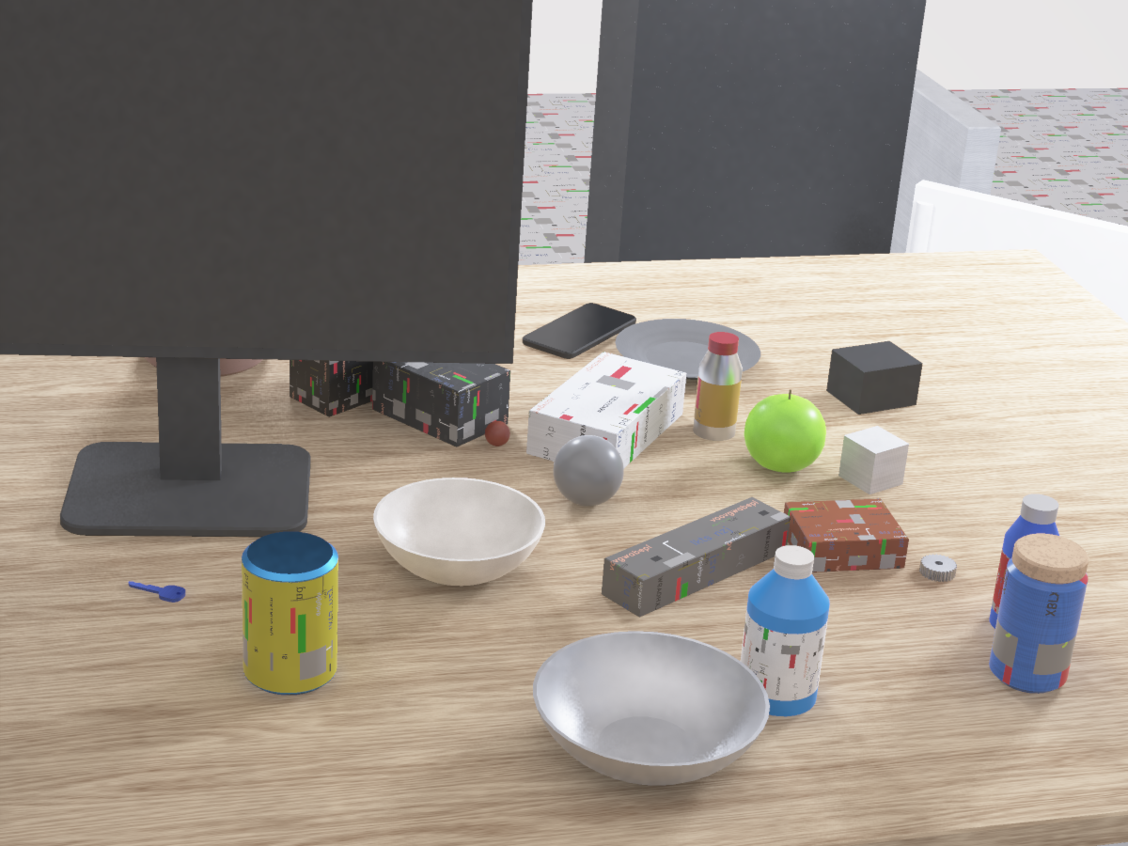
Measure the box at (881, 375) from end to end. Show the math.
True size ~ 10.0 cm
Endpoints: (827, 384), (921, 370)
Size in the image = sqrt((921 - 827)**2 + (384 - 370)**2) = 95 px
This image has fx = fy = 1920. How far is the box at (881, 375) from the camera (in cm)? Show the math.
Distance from the camera = focal length * true size / size in the image = 1920 * 10.0 / 95 = 202.1 cm
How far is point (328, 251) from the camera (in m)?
1.696
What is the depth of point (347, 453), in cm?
188.4
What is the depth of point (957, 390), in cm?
210.8
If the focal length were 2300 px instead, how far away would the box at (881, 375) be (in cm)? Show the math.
Distance from the camera = focal length * true size / size in the image = 2300 * 10.0 / 95 = 242.1 cm
